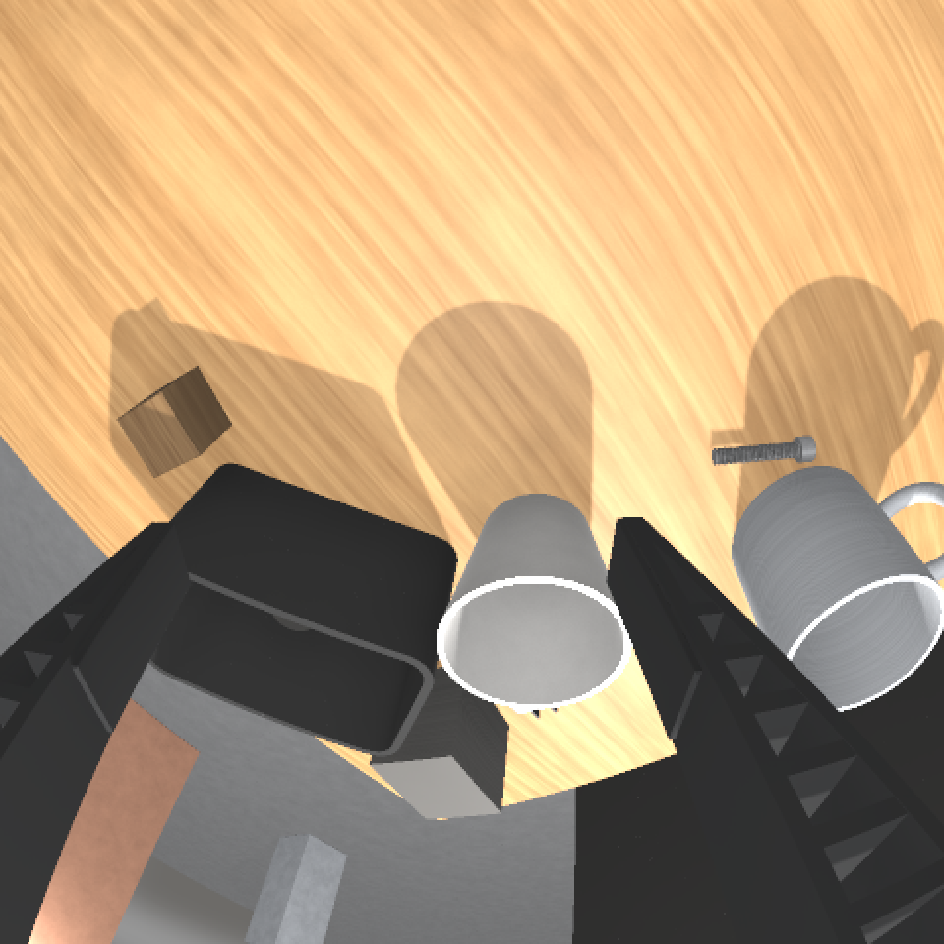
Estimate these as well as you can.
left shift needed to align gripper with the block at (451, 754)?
Nope
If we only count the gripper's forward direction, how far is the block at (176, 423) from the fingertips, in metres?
0.130 metres
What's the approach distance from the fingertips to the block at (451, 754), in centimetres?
9.0 centimetres
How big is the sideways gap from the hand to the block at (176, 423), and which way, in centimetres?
Left 10.9 centimetres
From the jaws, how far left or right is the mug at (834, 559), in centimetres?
Right 16.6 centimetres
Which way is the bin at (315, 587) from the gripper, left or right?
Left
